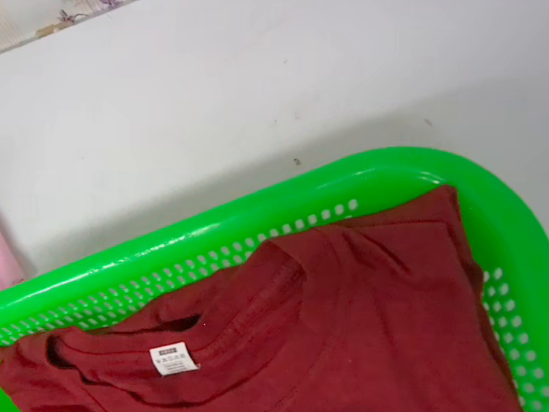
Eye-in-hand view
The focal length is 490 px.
Depth order question: does the spot at (498, 303) come after the spot at (80, 254) going away from the camera?

no

Depth order question: does the spot at (67, 203) come after the spot at (388, 167) going away from the camera?

yes

Depth order question: does the spot at (528, 20) come after the spot at (308, 302) going away from the camera?

yes

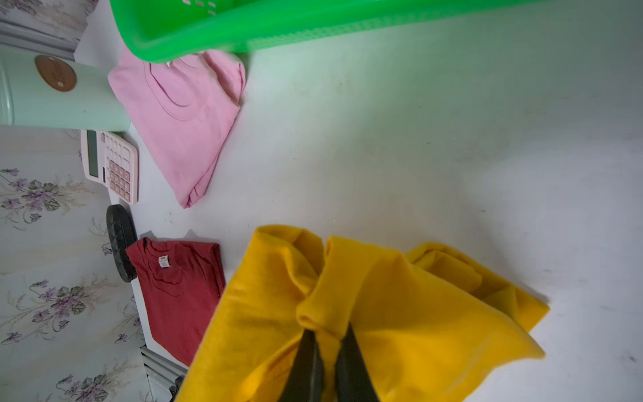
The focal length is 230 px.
Depth order question: does the spot at (484, 203) come after the spot at (263, 51) going away from the camera?

no

Depth order question: does the spot at (543, 326) come after the spot at (159, 203) going away from the camera?

no

Depth order question: does the spot at (548, 250) come after the spot at (240, 125) going away from the camera?

no

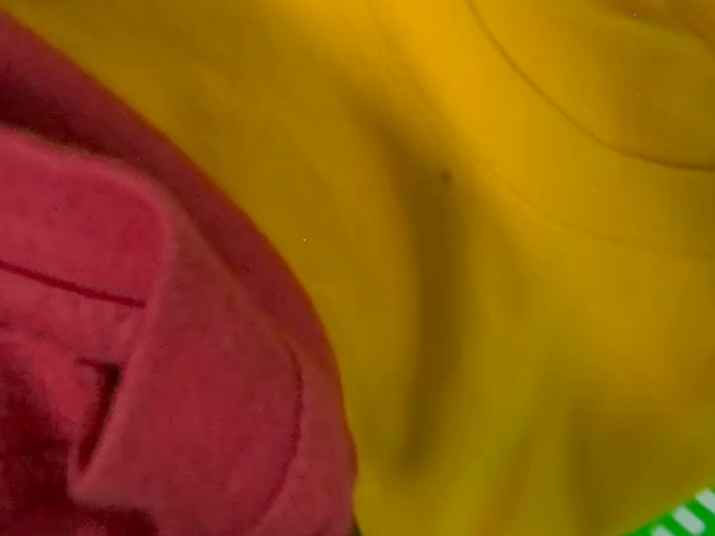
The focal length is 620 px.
Depth order question: does the spot at (416, 46) come after the spot at (656, 232) going away from the camera?

no

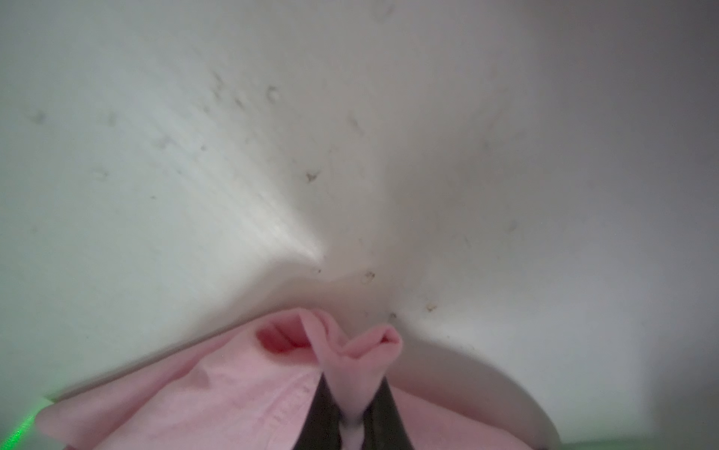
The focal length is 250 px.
Depth order question: does the spot at (423, 248) come after the spot at (576, 434) going away from the camera?

no

